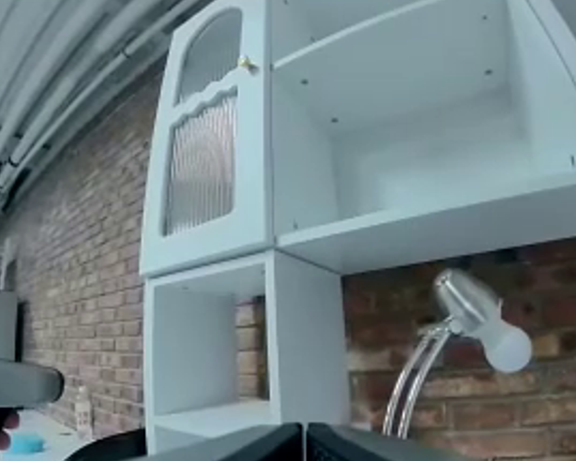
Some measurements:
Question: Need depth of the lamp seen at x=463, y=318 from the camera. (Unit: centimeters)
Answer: 27.6 centimeters

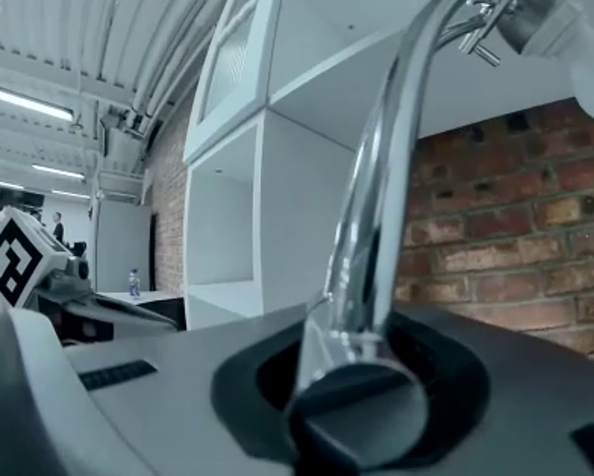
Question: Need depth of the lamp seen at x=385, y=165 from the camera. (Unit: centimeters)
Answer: 5.8 centimeters

